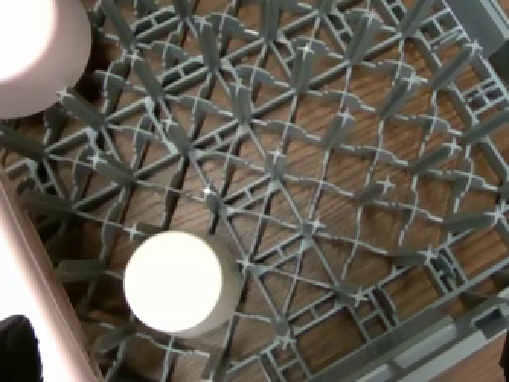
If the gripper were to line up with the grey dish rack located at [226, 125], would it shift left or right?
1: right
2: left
2
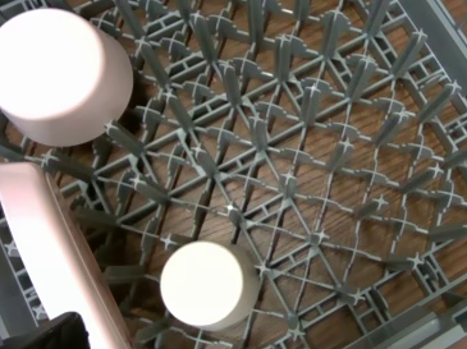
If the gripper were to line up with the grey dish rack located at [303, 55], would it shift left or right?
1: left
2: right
2
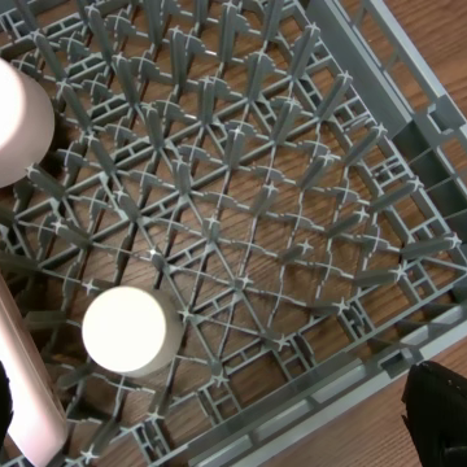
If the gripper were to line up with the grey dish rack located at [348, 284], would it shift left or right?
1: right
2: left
1
